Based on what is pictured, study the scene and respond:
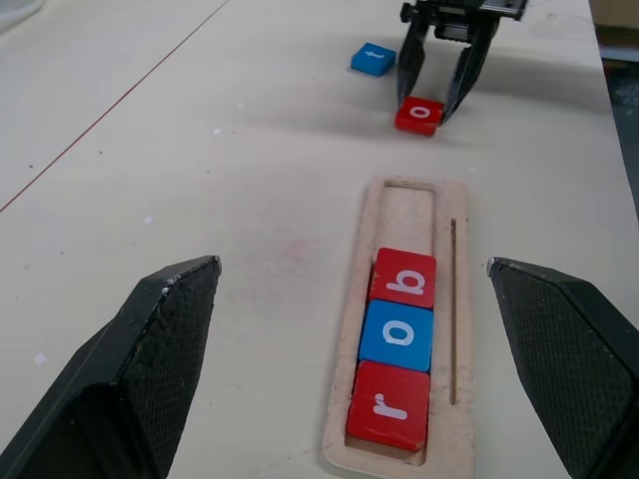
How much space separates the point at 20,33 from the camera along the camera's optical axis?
14.52 inches

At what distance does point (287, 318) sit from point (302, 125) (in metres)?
0.151

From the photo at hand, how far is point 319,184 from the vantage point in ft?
0.808

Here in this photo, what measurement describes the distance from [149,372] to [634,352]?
78mm

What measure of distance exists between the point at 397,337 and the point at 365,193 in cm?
9.7

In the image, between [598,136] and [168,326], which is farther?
[598,136]

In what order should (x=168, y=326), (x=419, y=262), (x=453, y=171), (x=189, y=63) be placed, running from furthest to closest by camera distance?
(x=189, y=63) > (x=453, y=171) > (x=419, y=262) > (x=168, y=326)

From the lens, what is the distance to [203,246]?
8.48 inches

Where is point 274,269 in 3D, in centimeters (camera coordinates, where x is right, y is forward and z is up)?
(-2.3, 20.7, -1.5)

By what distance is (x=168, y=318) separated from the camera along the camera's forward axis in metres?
0.072

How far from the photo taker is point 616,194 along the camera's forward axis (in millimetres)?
237

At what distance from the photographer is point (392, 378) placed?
0.549 feet

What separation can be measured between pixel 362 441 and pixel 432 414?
3.1cm

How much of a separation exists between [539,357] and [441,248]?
135 mm

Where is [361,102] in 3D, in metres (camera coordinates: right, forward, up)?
(0.034, 0.301, 0.106)

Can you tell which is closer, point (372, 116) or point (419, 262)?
point (419, 262)

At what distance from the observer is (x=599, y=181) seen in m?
0.244

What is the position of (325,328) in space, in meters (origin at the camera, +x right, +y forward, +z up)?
(0.004, 0.187, -0.042)

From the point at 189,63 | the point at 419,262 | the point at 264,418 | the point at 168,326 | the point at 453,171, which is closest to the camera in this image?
the point at 168,326

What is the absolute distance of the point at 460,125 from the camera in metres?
0.281

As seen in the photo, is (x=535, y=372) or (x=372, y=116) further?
(x=372, y=116)

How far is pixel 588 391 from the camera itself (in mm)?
66

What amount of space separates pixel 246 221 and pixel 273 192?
27 mm
